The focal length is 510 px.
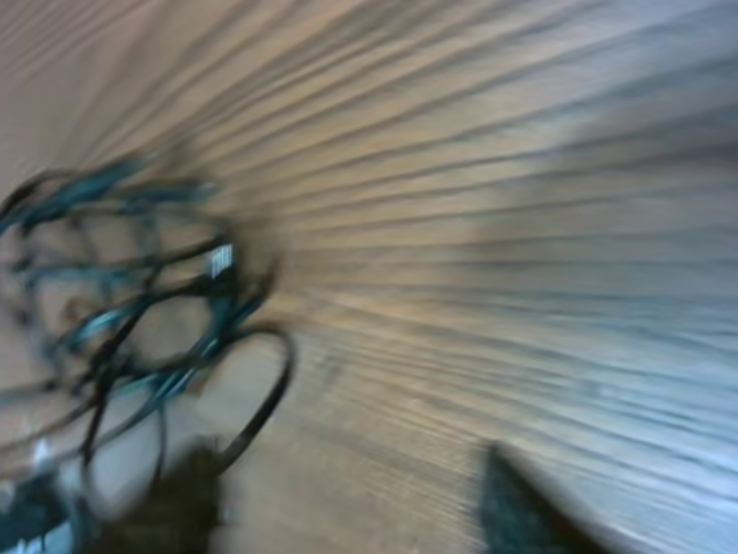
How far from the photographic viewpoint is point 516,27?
11.9 cm

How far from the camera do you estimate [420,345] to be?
181mm

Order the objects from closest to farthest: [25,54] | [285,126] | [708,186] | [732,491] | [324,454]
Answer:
[708,186]
[732,491]
[285,126]
[324,454]
[25,54]

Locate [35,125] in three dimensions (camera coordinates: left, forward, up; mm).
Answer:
(216, 322, 98)

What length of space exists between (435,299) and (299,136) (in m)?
0.07

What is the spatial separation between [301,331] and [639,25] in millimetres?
165

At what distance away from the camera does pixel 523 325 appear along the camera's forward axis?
151mm

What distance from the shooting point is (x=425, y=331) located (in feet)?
0.58

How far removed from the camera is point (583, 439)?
0.15 m

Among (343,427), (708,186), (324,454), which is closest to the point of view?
(708,186)

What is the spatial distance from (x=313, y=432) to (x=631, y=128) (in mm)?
196

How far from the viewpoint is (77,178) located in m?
0.31

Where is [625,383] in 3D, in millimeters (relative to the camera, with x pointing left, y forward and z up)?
(-69, 138, -29)

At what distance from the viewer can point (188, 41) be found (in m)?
0.20

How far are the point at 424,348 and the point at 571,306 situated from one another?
58 mm

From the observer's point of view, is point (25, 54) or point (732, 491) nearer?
point (732, 491)

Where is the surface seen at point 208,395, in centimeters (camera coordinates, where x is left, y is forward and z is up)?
(10.0, 31.7, -7.4)

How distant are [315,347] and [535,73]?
0.468 feet

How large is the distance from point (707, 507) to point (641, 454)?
0.02 m

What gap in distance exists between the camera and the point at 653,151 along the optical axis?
0.11 meters

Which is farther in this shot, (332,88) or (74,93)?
(74,93)

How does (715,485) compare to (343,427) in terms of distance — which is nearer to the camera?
(715,485)

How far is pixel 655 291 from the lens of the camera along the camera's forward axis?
12.4 cm
